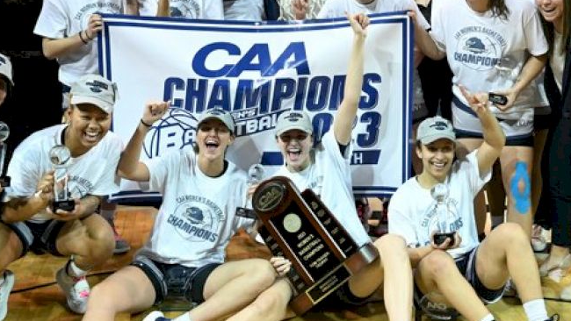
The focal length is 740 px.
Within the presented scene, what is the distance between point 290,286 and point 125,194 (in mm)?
1105

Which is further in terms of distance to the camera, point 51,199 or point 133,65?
point 133,65

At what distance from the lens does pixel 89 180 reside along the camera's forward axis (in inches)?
128

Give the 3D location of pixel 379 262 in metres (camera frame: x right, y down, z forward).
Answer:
(0.39, 0.42, 3.03)

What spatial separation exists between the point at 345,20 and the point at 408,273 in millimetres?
1331

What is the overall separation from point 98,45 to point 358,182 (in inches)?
57.9

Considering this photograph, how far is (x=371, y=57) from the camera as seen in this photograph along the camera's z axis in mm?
3676

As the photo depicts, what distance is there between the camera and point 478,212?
3.74 metres

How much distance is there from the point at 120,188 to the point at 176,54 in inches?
27.8

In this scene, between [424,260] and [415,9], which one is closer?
[424,260]

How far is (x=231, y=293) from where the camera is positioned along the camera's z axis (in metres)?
3.05

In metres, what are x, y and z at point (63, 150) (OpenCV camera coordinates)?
(-0.93, -0.04, 3.13)

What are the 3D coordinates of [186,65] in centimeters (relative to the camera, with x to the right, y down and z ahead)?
(-49, -48, 366)

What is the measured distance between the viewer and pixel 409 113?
12.2ft

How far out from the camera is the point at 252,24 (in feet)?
12.0

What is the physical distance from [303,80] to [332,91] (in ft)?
0.51

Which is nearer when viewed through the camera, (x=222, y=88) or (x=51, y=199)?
(x=51, y=199)

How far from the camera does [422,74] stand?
3928 millimetres

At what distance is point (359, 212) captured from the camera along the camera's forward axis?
408 centimetres

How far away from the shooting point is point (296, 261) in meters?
2.97

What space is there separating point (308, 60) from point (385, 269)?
120cm
